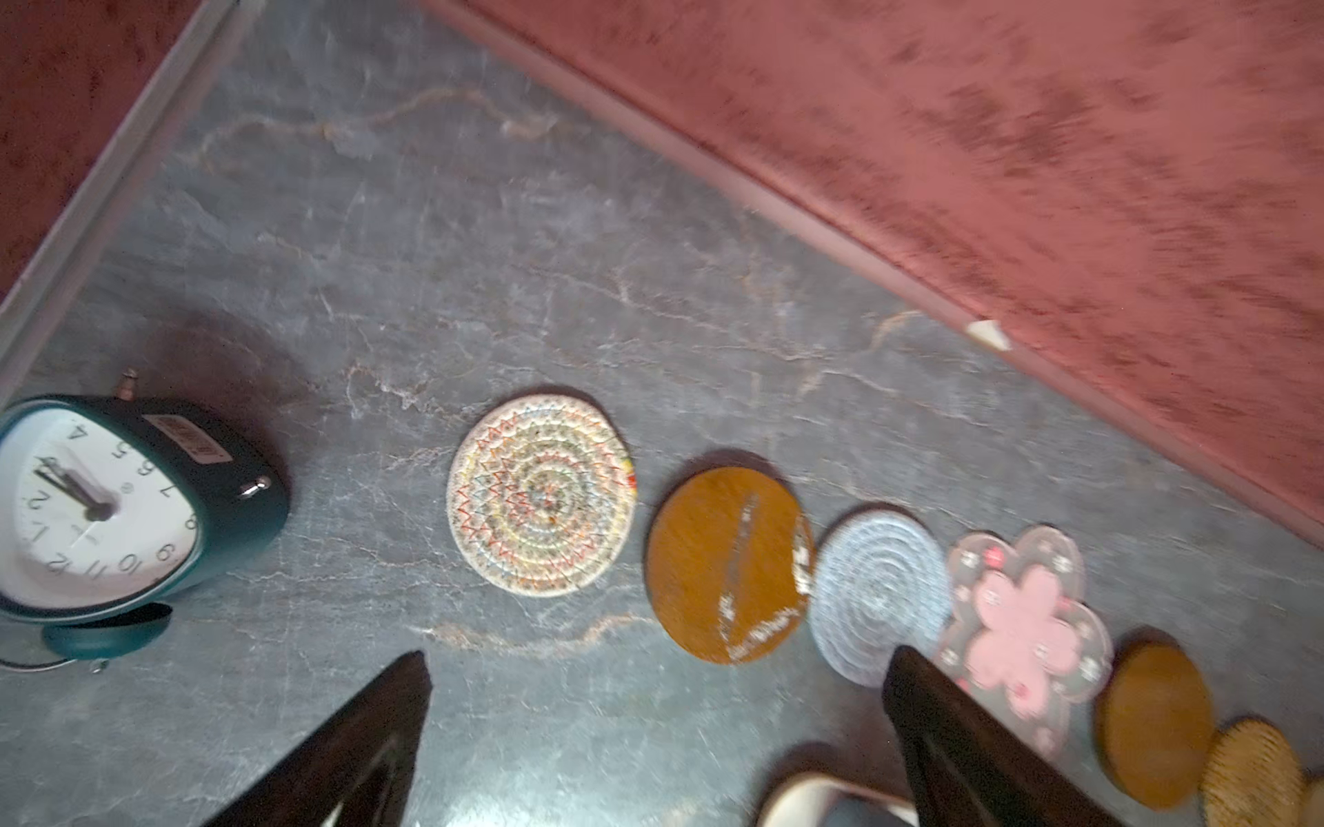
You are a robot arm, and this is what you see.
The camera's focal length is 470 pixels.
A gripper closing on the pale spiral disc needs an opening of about 0.107 metres.
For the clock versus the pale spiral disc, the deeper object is the pale spiral disc.
